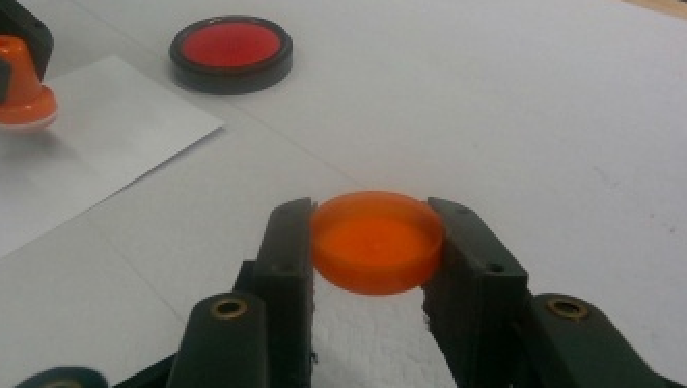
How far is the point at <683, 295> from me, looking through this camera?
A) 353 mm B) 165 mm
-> B
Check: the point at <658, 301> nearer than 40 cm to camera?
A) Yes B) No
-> A
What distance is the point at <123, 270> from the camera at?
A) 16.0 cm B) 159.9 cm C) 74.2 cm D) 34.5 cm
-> A
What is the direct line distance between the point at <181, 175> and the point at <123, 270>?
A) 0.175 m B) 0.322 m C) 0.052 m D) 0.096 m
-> C
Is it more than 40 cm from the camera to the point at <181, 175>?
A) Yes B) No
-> B
